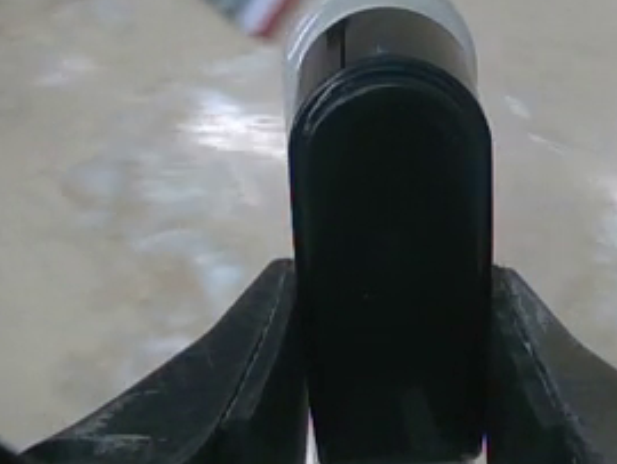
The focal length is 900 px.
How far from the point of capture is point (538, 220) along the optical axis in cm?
32.0

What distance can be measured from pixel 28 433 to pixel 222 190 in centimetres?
13.5

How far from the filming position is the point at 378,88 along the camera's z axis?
111 millimetres

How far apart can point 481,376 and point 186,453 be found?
0.219 feet

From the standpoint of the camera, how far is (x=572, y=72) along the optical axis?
0.319 metres

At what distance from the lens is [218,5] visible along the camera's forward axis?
37.8 cm

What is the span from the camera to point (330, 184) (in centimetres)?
11.7

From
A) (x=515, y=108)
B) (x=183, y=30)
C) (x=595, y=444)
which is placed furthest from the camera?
(x=183, y=30)

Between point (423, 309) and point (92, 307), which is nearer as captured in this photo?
point (423, 309)

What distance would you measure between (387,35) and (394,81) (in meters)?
0.014

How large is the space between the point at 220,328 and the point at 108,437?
0.034 metres

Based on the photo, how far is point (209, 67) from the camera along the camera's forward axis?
1.258ft

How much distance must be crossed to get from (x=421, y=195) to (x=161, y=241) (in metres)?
0.278

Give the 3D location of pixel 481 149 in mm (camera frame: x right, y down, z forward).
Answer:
(23, -11, 117)

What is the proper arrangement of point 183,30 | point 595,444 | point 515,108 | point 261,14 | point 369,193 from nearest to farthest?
point 595,444
point 369,193
point 515,108
point 261,14
point 183,30

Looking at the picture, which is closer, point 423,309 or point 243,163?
point 423,309

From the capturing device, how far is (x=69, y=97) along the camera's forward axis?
0.412 m

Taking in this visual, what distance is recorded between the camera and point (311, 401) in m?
0.112

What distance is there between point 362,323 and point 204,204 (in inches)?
10.16

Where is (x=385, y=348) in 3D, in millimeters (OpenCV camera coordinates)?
(11, 16, 128)

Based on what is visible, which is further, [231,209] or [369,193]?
[231,209]

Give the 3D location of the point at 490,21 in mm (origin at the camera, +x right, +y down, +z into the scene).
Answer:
(69, -80, 334)

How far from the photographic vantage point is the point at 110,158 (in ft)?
1.312
